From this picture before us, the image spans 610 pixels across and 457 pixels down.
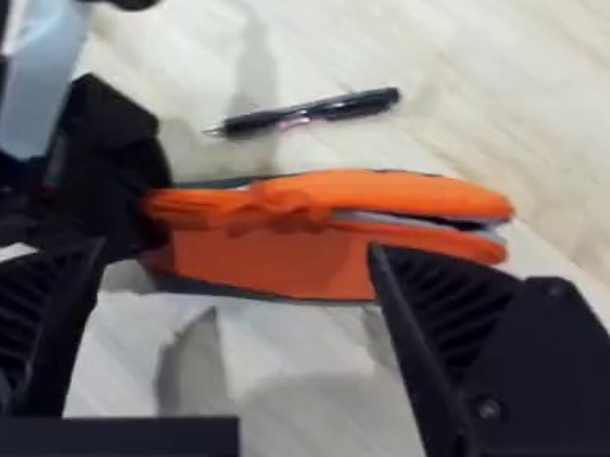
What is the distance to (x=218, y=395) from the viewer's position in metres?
0.383

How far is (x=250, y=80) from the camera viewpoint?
42.8 cm

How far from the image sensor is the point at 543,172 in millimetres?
427

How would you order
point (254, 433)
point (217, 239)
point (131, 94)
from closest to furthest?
1. point (217, 239)
2. point (254, 433)
3. point (131, 94)

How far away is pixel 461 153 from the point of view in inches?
16.77

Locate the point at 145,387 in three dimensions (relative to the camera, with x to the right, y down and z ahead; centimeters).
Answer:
(-10.6, 10.6, 38.1)

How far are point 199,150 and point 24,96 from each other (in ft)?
0.737

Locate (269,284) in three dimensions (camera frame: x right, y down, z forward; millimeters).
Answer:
(-22, 33, 352)

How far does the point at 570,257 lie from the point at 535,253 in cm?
2.3

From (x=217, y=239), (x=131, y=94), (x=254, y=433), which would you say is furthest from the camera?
(x=131, y=94)

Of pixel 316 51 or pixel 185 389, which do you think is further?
pixel 316 51

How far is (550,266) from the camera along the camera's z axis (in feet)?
1.360

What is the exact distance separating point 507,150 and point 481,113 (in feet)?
0.104

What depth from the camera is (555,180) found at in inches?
16.77

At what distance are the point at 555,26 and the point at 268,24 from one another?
0.693 feet

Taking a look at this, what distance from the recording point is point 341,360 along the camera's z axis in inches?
15.47

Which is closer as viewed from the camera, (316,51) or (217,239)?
(217,239)

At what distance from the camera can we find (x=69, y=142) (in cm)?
24.1

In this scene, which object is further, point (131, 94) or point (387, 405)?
point (131, 94)

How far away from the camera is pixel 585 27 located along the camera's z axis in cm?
45.1

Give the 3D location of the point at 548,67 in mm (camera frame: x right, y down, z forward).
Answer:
(175, -117, 443)

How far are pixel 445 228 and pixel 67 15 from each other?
230mm

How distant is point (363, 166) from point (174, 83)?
0.501 feet
